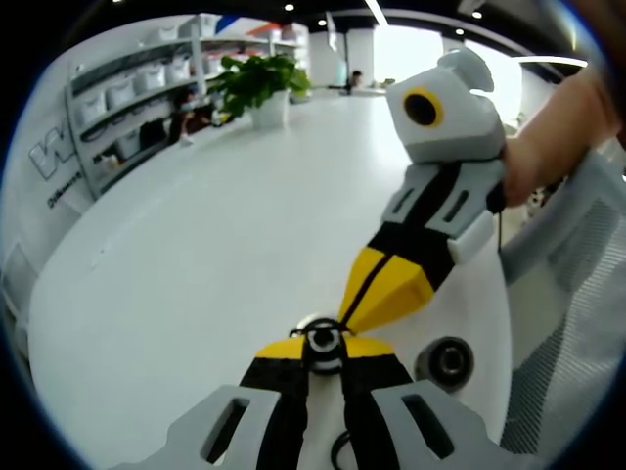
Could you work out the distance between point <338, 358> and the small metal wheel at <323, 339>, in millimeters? Roughly 17 millimeters.
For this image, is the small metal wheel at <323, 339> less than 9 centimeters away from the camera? No.
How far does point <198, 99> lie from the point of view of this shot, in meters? Roughly 1.541 meters.
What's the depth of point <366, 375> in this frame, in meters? Roughly 0.067 meters.
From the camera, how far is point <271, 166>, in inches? Roughly 14.4 inches.
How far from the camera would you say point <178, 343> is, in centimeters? Roughly 13.5 centimeters.
